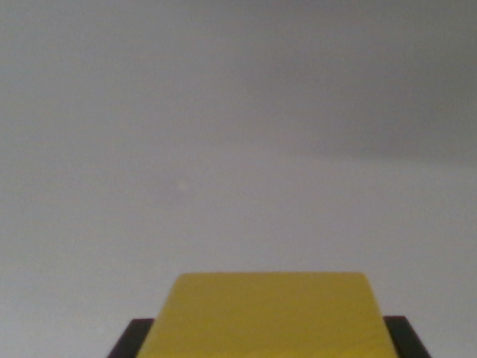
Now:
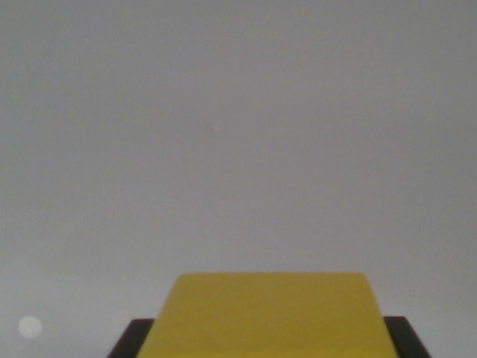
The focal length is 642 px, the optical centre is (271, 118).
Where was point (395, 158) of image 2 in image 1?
[467, 235]
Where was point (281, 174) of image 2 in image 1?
[283, 258]
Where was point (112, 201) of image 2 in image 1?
[13, 299]
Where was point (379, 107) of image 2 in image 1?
[442, 151]
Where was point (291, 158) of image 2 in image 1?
[300, 233]
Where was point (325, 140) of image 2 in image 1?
[354, 205]
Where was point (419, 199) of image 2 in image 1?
out of view
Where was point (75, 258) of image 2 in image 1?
out of view
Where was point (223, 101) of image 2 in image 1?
[190, 141]
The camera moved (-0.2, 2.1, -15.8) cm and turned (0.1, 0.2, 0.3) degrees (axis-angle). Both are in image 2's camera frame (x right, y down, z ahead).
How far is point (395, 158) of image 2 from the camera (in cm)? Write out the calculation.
Match in image 1: (467, 235)
Lens distortion: small
With the camera's turn undone = (467, 235) rotated by (-0.1, -0.2, -0.3) degrees = (465, 235)
Parallax in y = 235 - 158 = 77 px
Pixels from centre = 235 - 118 = 117 px
Depth = (focal length · move down - pixels from centre · move ahead) / parallax = (642 · 2.1 - 117 · (-15.8)) / 77 = (1348.2 - (-1848.6)) / 77 = 3196.8 / 77 = 41.5 cm
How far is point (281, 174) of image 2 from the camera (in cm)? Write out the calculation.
Match in image 1: (283, 258)
Lens distortion: small
With the camera's turn undone = (283, 258) rotated by (-0.1, -0.2, -0.3) degrees = (281, 259)
Parallax in y = 259 - 174 = 85 px
Pixels from centre = 259 - 118 = 141 px
Depth = (focal length · move down - pixels from centre · move ahead) / parallax = (642 · 2.1 - 141 · (-15.8)) / 85 = (1348.2 - (-2227.8)) / 85 = 3576 / 85 = 42.1 cm
